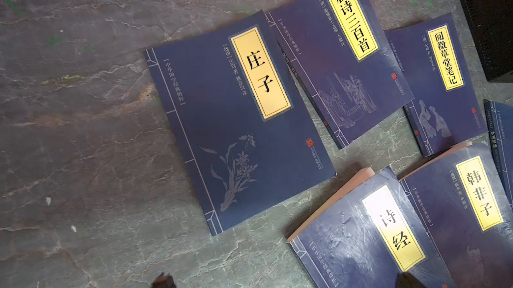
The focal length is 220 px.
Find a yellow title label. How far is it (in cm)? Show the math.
Location: (257, 64)
Edges: (243, 32), (278, 113)
Apparent span = √((278 − 243)² + (113 − 32)²) = 88 px
True span ≈ 9.4 cm
Depth = focal length × true span ÷ apparent span = 220 × 9.4 ÷ 88 = 23.5 cm
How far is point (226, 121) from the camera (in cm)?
22.6
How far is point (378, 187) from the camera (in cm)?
25.4
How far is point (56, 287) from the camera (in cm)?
17.0
